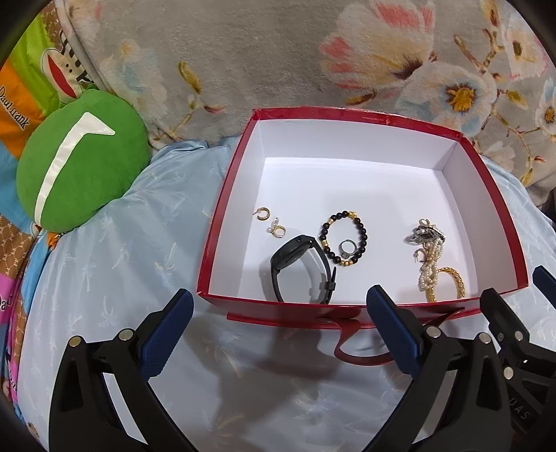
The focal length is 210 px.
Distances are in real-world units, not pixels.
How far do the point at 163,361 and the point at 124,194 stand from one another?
42.5 cm

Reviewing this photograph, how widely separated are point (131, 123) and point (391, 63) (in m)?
0.502

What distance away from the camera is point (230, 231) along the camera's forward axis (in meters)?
0.199

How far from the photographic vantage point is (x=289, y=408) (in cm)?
14.3

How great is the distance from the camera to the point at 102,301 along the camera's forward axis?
0.211 meters

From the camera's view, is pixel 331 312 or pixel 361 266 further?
pixel 361 266

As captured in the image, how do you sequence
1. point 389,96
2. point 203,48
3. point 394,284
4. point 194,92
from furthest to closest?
1. point 194,92
2. point 389,96
3. point 203,48
4. point 394,284

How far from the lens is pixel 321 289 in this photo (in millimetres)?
214

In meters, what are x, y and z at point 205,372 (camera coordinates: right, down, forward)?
(-0.071, 0.144, 0.166)

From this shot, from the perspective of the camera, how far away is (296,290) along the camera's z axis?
21.7cm

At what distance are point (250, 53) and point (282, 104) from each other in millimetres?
111

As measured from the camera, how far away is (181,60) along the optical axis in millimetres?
246

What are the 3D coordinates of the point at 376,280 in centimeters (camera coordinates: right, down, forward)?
(10.9, 6.0, 21.4)

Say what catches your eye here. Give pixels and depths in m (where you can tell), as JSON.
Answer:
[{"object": "red strap", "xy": [339, 353], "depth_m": 0.136}, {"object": "pale blue quilt", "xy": [114, 264], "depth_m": 0.249}, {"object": "red box", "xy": [222, 222], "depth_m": 0.181}, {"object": "black watch", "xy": [299, 264], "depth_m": 0.231}, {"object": "black bead bracelet", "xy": [344, 239]}, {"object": "green cushion", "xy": [76, 166]}]

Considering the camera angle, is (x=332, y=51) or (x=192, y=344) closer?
(x=192, y=344)

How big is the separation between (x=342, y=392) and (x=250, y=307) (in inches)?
5.00

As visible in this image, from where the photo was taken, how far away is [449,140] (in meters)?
0.232

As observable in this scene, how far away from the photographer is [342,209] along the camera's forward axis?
266 mm
